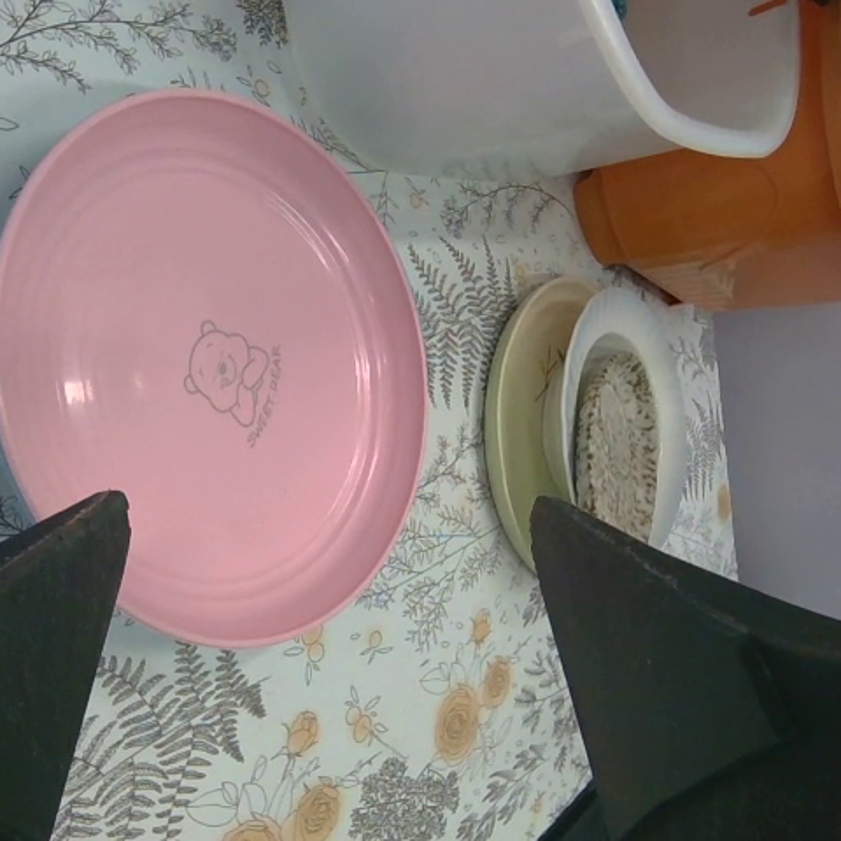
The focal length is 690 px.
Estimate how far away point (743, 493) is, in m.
0.748
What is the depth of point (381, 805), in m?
0.337
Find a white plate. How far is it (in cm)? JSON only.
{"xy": [633, 325], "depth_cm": 46.7}
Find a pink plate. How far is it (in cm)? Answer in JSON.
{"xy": [209, 351], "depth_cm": 26.1}
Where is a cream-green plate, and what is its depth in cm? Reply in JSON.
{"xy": [515, 421], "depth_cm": 41.8}
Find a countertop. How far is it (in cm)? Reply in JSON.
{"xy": [314, 736], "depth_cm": 31.0}
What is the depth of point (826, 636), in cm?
7.3
